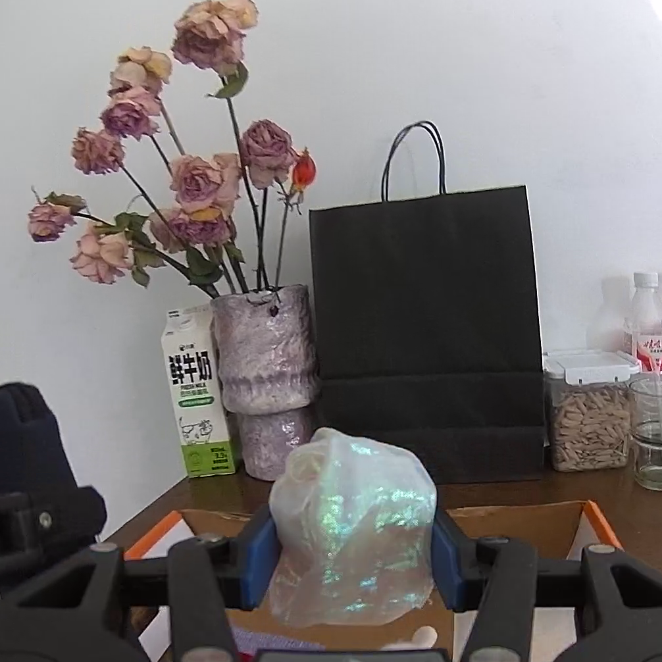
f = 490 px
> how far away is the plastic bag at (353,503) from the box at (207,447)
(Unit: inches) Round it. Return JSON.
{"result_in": 22}
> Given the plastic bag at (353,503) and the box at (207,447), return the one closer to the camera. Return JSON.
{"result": "plastic bag"}
